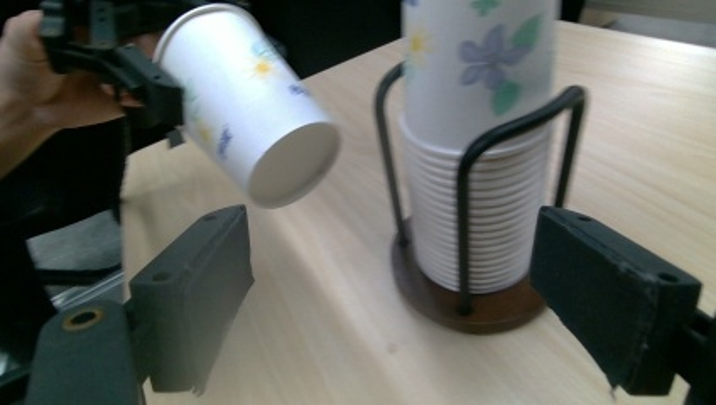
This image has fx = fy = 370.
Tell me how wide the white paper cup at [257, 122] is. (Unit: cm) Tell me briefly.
Probably around 5.5 cm.
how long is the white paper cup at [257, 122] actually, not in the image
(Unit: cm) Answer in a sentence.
It's 10.0 cm long.
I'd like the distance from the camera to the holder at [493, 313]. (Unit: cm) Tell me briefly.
Looks like 20.4 cm.
